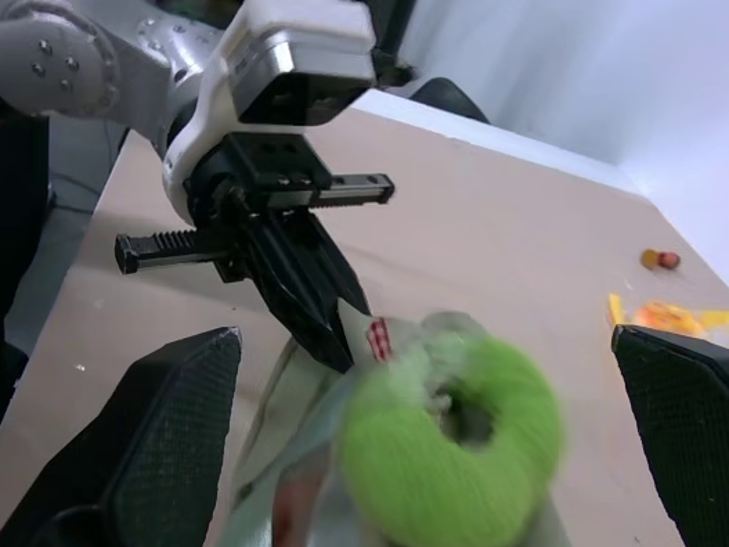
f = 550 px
Query: What distance separates the keychain near (451, 447) from the camera? I need it in cm.
Result: About 14.3cm
Query: Compare pixel (692, 248) with pixel (271, 295): which one is closer to the camera?
Result: Pixel (271, 295)
Query: Report the depth value at pixel (477, 410). I need it in cm.
Result: About 16.1cm
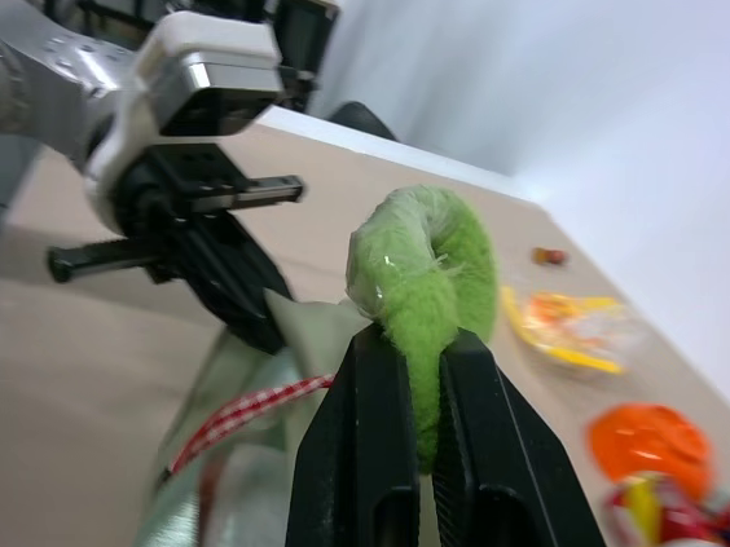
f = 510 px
Query: What distance separates the keychain near (423, 270) from the camera? I need it in cm.
Result: About 8.5cm
Query: Compare pixel (618, 423) with pixel (123, 251): which one is closer to the camera?
Result: Pixel (123, 251)
Query: Report the depth value at pixel (5, 7). I need it in cm.
Result: About 24.7cm
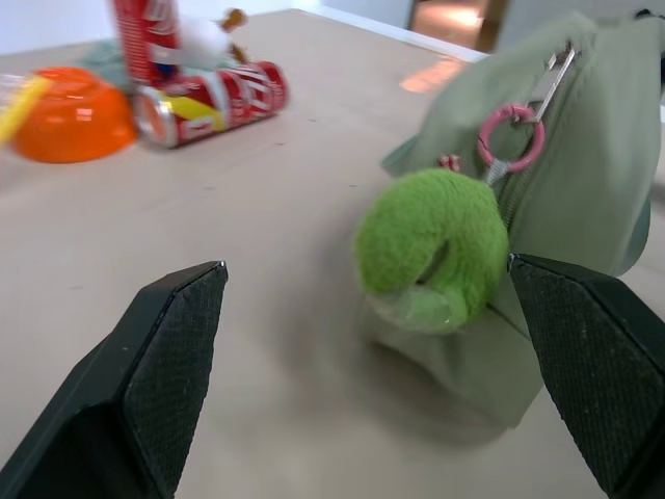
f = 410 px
Query: What distance separates pixel (430, 209) from the camera? I need it in cm.
Result: About 13.0cm
Query: Compare pixel (324, 15) with pixel (624, 151): which one is closer to the camera?
Result: Pixel (624, 151)
Query: Report the depth value at pixel (430, 229). I need it in cm.
Result: About 13.0cm
